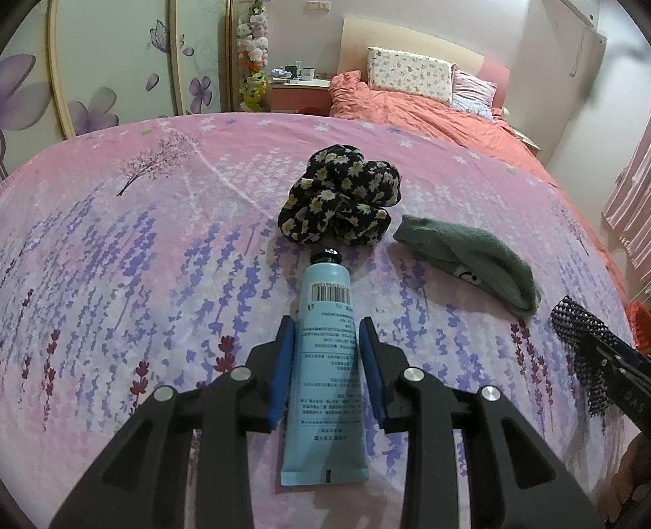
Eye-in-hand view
Q1. please estimate depth for the green sock @ <469, 260>
Round it.
A1. 0.14 meters

Q2. How much distance separates the camera from the flowery scrunchie @ <342, 196>? Round it.
A2. 0.14 meters

Q3. camera to the blue tube @ <325, 370> distance pls
Round it.
A3. 0.10 meters

Q4. Pixel <358, 343> nearer to the lens than pixel <519, 312>? Reply YES or NO.
A4. YES

Q5. Please identify which of pixel <205, 181> and pixel <497, 89> is nearest the camera.
A5. pixel <205, 181>

Q6. Which of pixel <320, 60> and pixel <412, 350> is the camera farther from?
A6. pixel <320, 60>

Q7. The green sock @ <469, 260> is how far from the blue tube @ <325, 370>? Round it.
A7. 0.11 meters

